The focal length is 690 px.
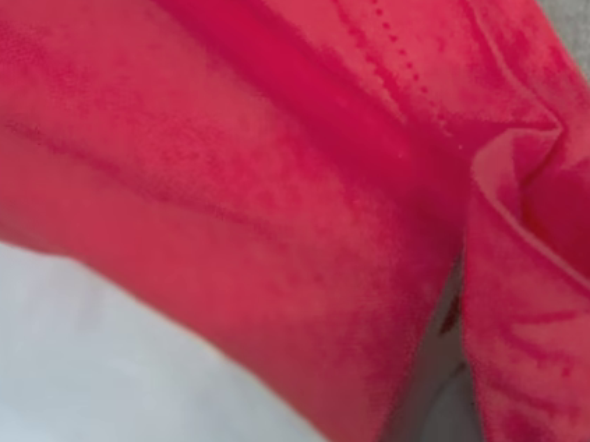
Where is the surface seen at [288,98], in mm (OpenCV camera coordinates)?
(-1, -20, 115)

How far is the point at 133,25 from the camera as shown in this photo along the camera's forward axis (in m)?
0.121

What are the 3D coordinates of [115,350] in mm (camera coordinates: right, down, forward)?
(-30, 22, 135)

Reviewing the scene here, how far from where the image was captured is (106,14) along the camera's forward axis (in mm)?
121

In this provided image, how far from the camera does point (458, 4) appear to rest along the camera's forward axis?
0.103 metres

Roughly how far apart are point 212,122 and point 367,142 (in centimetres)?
2.6

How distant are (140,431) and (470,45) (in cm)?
9.1

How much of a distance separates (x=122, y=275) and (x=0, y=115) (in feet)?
0.109

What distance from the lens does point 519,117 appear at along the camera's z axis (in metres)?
0.100

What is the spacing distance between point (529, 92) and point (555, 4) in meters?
0.017

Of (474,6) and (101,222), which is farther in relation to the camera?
(101,222)

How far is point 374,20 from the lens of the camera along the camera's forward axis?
10.6cm

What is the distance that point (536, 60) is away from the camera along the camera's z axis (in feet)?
0.332

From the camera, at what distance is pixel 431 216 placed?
0.110 m

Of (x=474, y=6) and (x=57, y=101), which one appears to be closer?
(x=474, y=6)

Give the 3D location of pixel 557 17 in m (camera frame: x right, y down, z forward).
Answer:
(0.042, -0.034, 0.104)

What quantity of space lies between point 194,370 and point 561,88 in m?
0.080

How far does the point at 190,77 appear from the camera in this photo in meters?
0.119

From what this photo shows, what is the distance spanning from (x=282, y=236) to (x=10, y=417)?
64 mm

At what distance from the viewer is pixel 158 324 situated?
0.433 ft
